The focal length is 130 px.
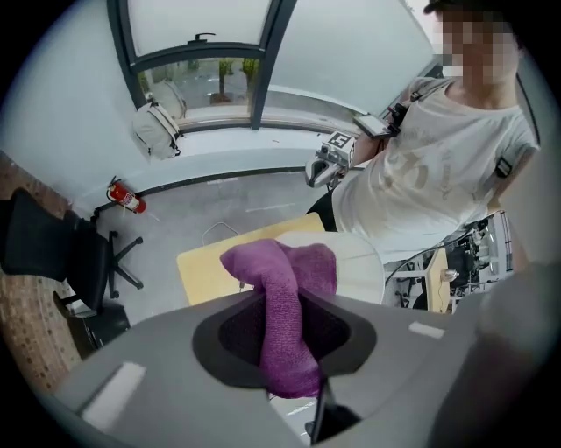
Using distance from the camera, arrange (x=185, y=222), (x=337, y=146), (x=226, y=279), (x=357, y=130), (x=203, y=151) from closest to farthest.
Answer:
(x=337, y=146)
(x=226, y=279)
(x=203, y=151)
(x=185, y=222)
(x=357, y=130)

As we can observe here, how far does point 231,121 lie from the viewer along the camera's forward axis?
3.266ft

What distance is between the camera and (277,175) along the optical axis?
150.1cm

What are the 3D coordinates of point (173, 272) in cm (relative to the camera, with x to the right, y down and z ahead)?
(-93.6, 43.2, 93.5)

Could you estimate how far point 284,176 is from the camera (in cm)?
152.5

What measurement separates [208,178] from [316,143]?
47.91 inches

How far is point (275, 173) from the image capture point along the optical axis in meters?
1.50

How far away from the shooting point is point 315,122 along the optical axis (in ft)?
4.45

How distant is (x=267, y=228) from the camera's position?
520 millimetres

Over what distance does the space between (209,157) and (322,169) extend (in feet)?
3.32

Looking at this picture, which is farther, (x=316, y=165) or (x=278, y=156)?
(x=278, y=156)

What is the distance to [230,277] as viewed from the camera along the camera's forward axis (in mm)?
434

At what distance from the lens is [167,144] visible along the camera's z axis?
2.288 feet

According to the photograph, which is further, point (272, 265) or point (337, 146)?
point (337, 146)

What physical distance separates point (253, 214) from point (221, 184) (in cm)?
48.0

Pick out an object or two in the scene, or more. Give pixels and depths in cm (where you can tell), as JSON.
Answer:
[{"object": "shade", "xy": [356, 262]}, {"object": "cloth", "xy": [285, 324], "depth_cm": 7.9}]

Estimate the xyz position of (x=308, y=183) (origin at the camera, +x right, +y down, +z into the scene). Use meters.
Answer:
(0.075, -0.108, 0.341)

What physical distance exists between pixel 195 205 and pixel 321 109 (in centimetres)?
193.7
